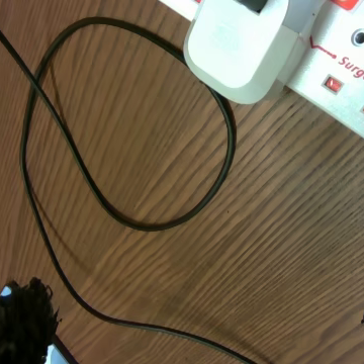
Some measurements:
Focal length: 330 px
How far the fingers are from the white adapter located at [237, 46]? Roughly 4.0 inches
